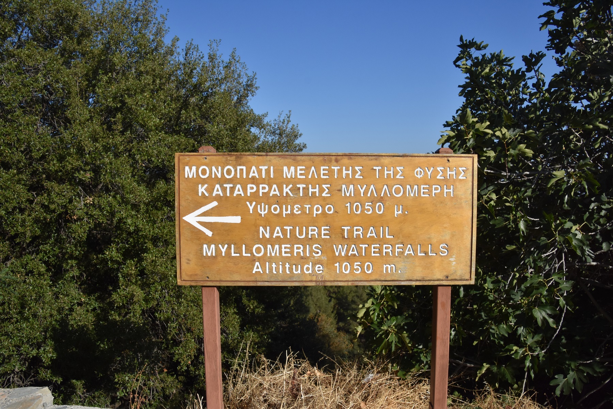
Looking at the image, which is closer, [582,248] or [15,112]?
[582,248]

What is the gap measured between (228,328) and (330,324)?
27.0 ft

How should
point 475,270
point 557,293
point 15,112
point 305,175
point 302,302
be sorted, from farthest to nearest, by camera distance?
point 302,302 > point 15,112 > point 475,270 > point 557,293 > point 305,175

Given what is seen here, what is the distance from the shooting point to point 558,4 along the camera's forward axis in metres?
3.73

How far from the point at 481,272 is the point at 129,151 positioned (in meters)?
7.57

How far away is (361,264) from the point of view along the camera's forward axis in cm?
263

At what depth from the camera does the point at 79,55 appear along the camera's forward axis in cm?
1023

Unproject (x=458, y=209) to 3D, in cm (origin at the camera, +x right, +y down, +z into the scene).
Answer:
(96, 3, 267)

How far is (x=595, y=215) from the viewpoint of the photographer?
3.22 m

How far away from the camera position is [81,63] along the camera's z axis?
938 centimetres

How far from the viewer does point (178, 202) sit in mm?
2652

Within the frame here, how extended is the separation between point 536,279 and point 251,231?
2.10 m

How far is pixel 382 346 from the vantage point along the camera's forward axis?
3779 millimetres

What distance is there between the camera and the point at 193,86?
444 inches

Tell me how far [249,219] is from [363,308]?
187 cm

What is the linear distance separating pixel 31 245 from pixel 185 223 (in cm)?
748

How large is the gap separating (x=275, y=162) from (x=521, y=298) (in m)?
2.15

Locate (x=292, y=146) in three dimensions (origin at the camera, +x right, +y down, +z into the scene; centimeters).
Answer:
(-52, -219, 1591)

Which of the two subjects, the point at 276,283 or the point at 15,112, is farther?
the point at 15,112

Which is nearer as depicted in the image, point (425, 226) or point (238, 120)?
point (425, 226)

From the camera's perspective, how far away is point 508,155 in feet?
10.9

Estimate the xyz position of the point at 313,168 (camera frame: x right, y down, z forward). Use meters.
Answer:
(0.05, -0.23, 2.65)

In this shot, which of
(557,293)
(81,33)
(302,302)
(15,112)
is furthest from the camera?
(302,302)
